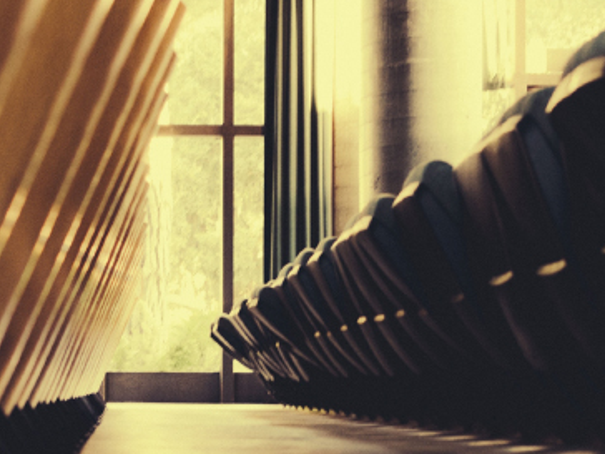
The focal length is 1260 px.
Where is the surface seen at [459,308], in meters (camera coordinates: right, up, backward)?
(0.35, -0.18, -2.86)

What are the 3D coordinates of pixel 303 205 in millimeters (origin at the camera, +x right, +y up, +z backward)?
(0, 170, -10287)

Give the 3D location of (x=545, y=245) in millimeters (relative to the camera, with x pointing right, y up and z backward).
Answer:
(434, -35, -2334)

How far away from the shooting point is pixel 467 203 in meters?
2.67

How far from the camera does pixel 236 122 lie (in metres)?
10.8

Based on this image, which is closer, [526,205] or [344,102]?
[526,205]

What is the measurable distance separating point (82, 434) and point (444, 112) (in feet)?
13.0

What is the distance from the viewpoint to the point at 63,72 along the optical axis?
1240 millimetres

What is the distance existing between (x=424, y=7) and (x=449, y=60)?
33cm

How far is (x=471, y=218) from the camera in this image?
8.76 feet

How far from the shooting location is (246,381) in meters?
10.7

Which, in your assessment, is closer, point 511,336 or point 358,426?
point 511,336

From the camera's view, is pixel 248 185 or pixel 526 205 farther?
pixel 248 185

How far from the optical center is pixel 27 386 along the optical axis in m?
2.50

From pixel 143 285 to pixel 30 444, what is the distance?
839 centimetres

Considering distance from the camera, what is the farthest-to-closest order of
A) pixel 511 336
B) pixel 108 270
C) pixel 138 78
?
pixel 108 270 > pixel 511 336 > pixel 138 78

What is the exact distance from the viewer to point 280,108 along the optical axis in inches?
414

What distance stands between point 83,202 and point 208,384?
8.56 m

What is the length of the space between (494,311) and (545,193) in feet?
1.75

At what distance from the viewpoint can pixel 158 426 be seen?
4.91 meters

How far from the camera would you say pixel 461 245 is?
2816mm

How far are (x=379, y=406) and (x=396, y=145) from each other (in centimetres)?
256

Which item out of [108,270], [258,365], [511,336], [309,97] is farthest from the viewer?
[309,97]
